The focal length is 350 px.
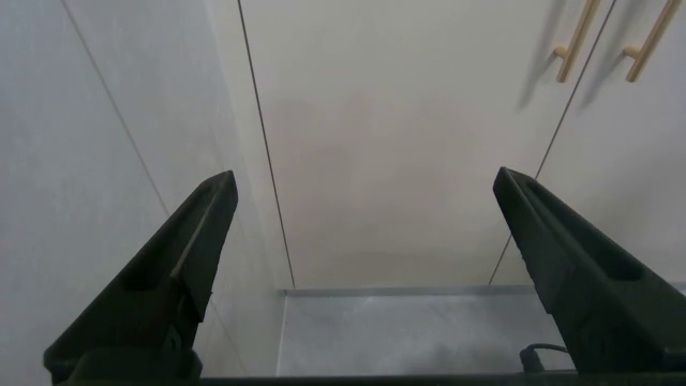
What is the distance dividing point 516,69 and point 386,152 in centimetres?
18.1

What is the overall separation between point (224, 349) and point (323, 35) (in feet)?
1.156

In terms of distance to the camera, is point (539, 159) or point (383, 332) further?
point (383, 332)

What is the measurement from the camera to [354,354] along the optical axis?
68.8cm

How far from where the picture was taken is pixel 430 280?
0.692m

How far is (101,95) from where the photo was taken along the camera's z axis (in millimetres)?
176

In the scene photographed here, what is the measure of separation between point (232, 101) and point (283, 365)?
0.504 meters

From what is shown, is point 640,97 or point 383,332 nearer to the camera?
point 640,97

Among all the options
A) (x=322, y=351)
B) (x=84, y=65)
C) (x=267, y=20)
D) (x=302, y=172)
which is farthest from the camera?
(x=322, y=351)

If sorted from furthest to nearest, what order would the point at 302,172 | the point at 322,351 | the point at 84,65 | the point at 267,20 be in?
the point at 322,351 > the point at 302,172 > the point at 267,20 > the point at 84,65

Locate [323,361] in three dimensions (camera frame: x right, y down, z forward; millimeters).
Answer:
(-34, 318, 671)

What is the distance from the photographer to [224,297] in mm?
382

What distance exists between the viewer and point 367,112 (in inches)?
16.76

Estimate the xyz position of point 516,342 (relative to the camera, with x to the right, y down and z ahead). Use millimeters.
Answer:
(364, 301, 715)

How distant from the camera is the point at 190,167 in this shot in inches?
11.21

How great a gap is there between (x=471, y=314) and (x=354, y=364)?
0.278 meters

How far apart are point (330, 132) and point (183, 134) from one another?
0.206 m

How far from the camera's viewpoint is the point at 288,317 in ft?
2.412

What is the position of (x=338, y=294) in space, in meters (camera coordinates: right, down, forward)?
(-0.006, 0.215, 0.774)

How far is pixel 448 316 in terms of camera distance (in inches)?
29.52

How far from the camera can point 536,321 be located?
0.743 m

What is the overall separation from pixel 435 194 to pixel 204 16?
0.380 m
